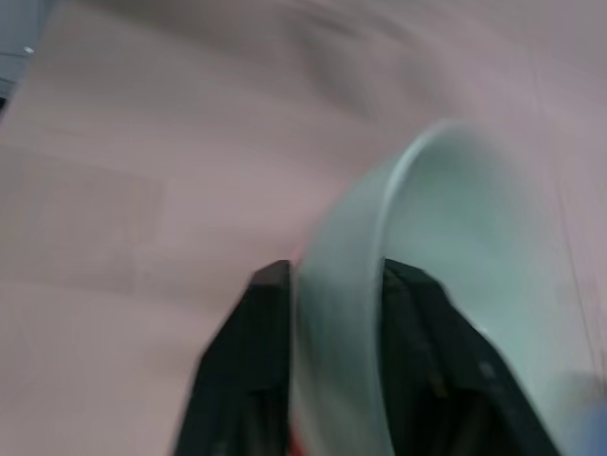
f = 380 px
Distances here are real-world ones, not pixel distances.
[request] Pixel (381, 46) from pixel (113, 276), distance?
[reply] 25.1 cm
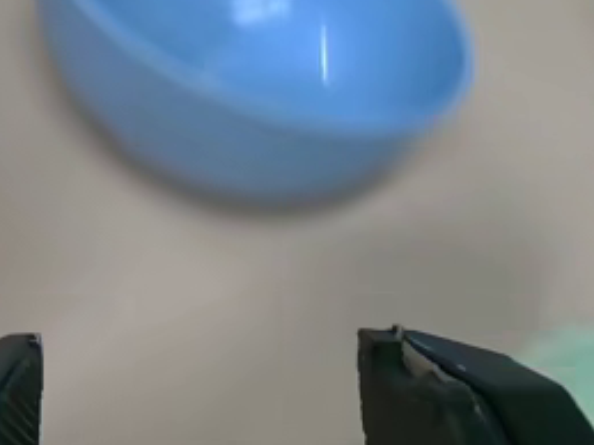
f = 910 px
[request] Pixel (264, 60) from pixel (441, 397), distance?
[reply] 24.2 cm
